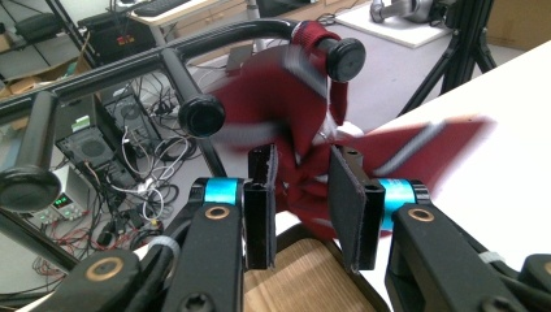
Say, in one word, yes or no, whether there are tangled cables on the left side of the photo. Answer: Yes
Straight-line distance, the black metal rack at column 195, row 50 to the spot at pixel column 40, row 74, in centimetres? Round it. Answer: 255 cm.
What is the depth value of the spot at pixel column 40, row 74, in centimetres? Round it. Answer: 199 cm.
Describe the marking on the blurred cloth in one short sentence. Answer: It has pale grey stripes.
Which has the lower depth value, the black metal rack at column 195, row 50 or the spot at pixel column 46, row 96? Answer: The spot at pixel column 46, row 96.
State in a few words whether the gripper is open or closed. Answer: It is open.
